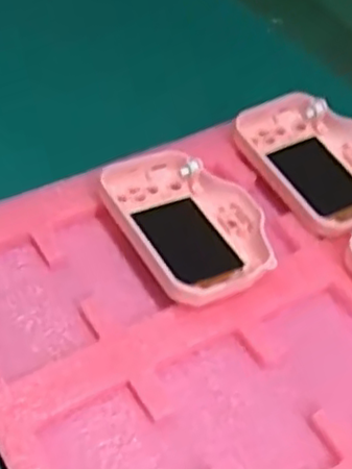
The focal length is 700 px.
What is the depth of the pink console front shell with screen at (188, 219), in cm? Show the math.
Edge pixels: (143, 154), (239, 292)
Physical size ~ 7.6 cm
Size in pixels = sqrt((239 - 143)**2 + (292 - 154)**2) = 168 px
Depth = focal length * physical size / size in pixels = 700 * 7.6 / 168 = 31.7 cm
